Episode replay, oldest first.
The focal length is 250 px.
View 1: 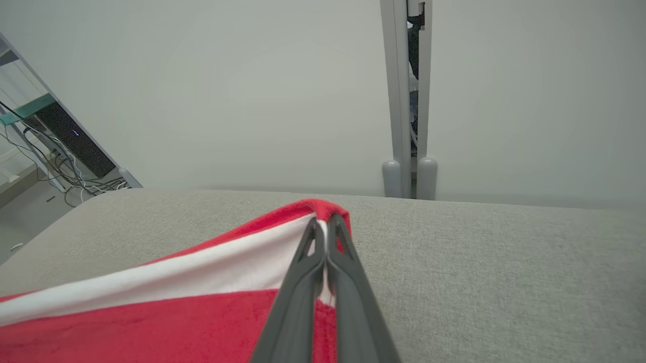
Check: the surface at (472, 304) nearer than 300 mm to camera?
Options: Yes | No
Yes
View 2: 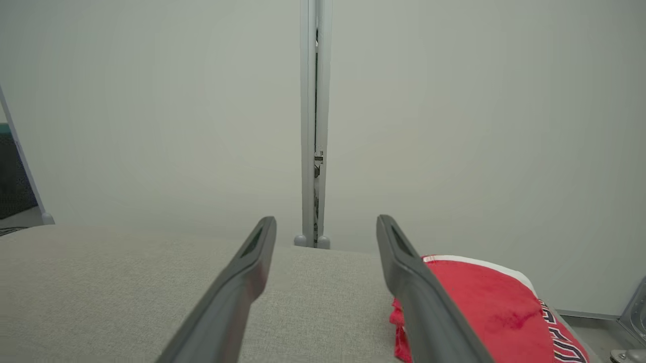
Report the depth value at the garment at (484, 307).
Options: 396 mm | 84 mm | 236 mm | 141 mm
236 mm
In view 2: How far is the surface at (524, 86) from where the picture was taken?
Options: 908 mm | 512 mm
512 mm
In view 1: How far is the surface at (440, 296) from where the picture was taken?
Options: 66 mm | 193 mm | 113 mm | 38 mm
193 mm
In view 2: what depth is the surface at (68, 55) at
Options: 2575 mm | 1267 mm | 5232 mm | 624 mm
624 mm
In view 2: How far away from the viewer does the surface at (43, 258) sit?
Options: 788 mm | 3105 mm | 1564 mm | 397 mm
397 mm
